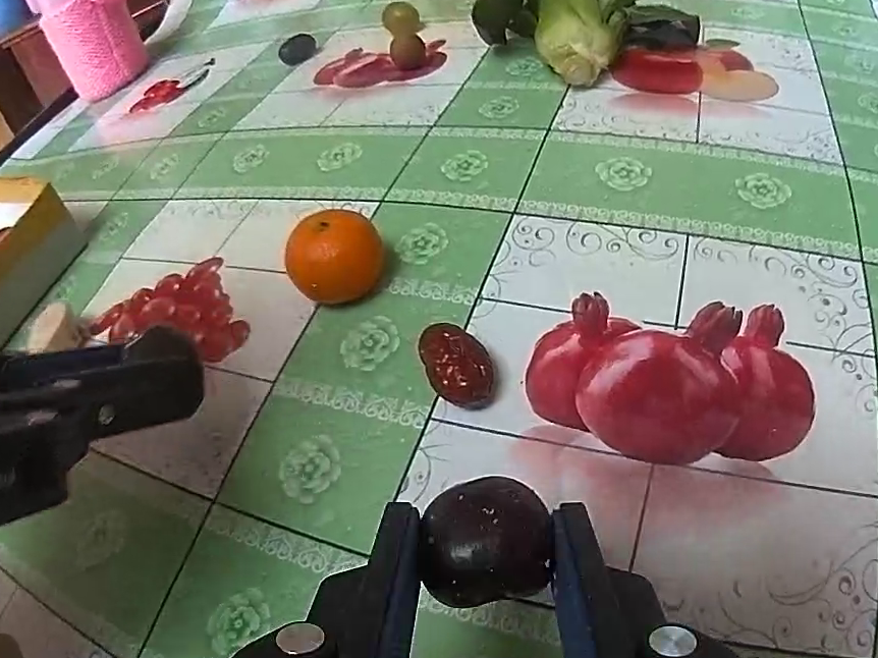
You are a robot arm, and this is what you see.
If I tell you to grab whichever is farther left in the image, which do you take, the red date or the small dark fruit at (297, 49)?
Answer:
the small dark fruit
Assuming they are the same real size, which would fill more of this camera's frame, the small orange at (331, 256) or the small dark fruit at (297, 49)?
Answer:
the small orange
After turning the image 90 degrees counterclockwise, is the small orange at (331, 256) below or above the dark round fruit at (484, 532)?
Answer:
below
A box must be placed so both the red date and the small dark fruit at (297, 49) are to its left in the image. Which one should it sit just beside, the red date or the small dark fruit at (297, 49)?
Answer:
the red date
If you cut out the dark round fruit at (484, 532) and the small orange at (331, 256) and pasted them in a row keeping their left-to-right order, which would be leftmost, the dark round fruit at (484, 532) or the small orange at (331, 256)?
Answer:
the small orange
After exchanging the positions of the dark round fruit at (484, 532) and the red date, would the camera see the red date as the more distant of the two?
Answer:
no
